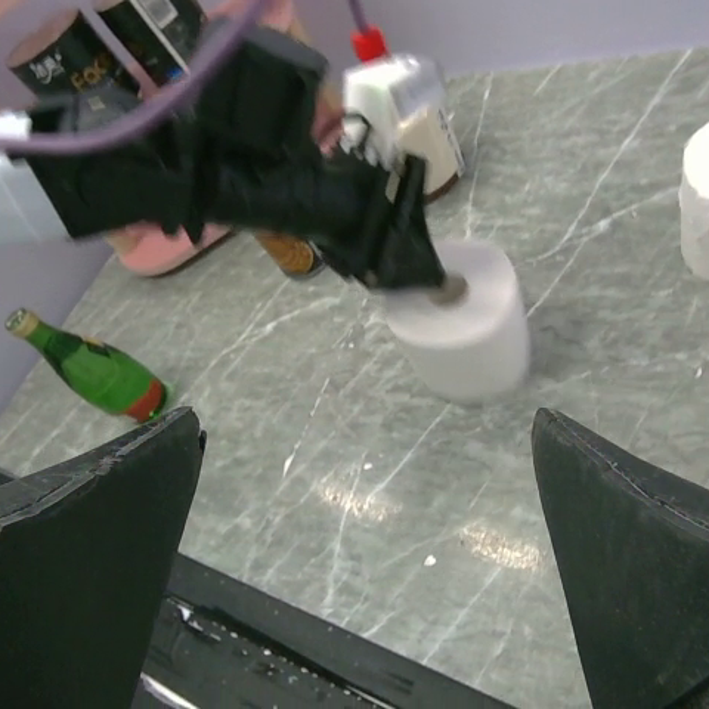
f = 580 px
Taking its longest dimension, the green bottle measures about 0.184 metres.
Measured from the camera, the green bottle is 0.611 metres away.
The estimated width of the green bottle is 0.057 metres.
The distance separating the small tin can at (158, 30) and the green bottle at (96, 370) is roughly 0.377 metres.
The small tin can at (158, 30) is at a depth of 0.630 metres.
